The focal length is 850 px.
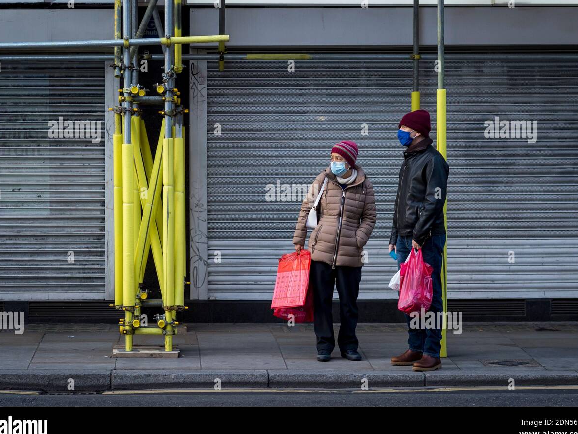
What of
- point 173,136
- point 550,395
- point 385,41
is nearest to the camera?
point 550,395

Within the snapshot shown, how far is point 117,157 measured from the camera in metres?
8.07

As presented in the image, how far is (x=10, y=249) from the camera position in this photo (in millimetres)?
10323

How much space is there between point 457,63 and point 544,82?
1.10m

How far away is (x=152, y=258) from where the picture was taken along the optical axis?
1025 centimetres

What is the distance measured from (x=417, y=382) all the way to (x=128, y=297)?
2.79m

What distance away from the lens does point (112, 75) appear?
33.4 ft

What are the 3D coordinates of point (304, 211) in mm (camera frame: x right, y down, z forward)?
(149, -53, 8054)

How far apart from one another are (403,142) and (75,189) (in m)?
4.47

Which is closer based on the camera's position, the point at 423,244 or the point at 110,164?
the point at 423,244

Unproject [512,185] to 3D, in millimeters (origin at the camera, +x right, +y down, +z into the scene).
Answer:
(2775, -392, 10522)

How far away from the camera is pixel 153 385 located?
7.16 m

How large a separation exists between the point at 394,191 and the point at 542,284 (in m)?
2.18

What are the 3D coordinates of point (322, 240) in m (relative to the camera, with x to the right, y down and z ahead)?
(0.31, 0.22, 7.91)

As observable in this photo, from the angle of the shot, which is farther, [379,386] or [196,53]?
[196,53]

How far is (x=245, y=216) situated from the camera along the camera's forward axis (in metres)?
10.4

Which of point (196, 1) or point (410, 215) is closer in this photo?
point (410, 215)

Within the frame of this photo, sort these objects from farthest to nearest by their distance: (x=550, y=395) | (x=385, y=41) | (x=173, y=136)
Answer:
(x=385, y=41)
(x=173, y=136)
(x=550, y=395)

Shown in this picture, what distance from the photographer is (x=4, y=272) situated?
406 inches

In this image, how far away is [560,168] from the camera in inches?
414

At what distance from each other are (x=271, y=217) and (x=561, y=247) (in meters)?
3.62

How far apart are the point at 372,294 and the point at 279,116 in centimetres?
247
